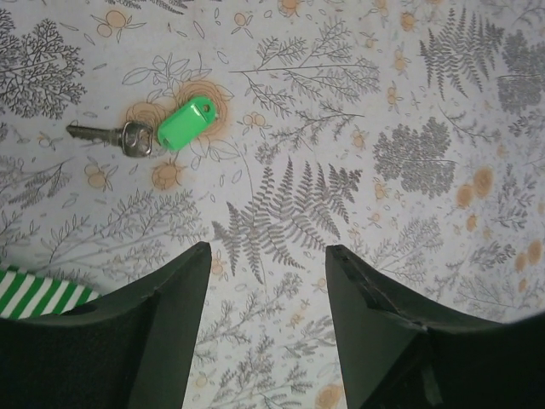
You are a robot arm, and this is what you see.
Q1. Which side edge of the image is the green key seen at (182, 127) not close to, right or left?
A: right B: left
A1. A

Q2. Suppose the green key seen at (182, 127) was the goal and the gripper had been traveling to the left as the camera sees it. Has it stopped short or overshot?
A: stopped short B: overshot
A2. A

